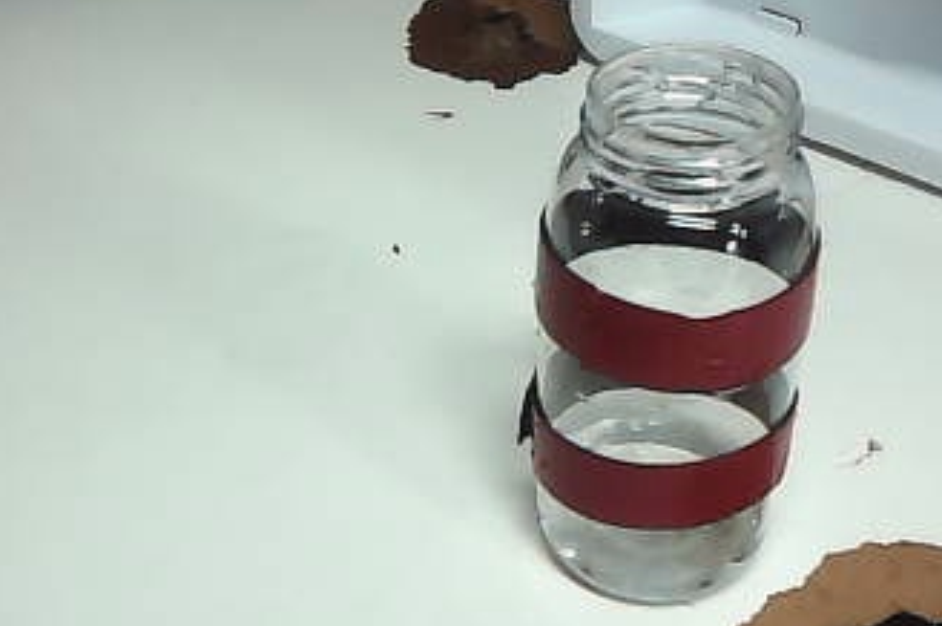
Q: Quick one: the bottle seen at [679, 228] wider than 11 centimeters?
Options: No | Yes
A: No
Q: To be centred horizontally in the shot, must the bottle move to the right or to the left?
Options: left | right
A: left
